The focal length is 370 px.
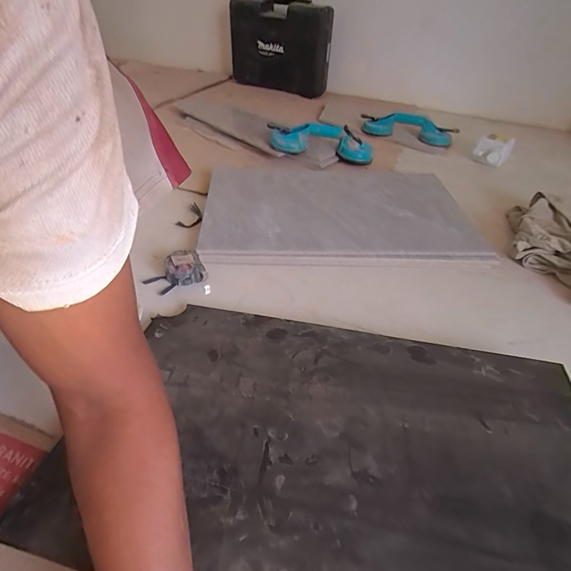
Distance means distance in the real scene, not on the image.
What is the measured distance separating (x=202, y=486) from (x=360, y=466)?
0.548 feet

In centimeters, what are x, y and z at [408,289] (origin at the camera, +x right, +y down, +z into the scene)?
(23.0, 0.8, 68.5)

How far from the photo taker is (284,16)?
1542 mm

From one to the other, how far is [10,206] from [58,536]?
33.1cm

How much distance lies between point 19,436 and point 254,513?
29.8 centimetres

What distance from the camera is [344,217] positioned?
0.826 meters

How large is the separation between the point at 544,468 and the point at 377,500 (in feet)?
0.611

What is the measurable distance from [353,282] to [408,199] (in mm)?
305

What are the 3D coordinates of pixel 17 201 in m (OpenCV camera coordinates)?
(-0.124, -0.039, 0.169)

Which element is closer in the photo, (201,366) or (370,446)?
(370,446)

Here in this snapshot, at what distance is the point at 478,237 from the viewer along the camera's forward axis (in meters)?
0.760

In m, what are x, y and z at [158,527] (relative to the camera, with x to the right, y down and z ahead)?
(-0.085, 0.162, 0.245)

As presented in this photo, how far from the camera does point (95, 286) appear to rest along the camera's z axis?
0.693 feet

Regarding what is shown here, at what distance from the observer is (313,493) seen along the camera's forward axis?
1.221ft

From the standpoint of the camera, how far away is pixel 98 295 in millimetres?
217

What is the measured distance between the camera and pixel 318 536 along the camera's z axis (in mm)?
342

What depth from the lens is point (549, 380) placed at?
1.562 feet

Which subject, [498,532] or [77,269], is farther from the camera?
[498,532]

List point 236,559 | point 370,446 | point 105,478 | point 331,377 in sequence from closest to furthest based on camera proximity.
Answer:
1. point 105,478
2. point 236,559
3. point 370,446
4. point 331,377

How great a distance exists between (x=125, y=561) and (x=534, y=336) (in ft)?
2.115

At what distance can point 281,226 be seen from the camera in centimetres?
76.7

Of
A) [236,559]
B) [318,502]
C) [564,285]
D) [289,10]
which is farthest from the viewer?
[289,10]
